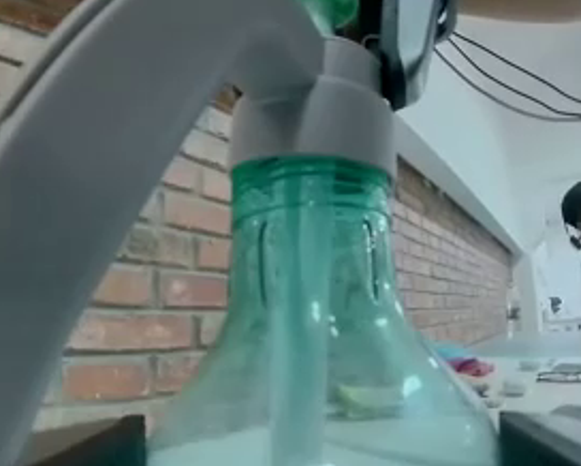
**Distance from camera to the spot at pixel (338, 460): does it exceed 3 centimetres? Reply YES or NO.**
YES

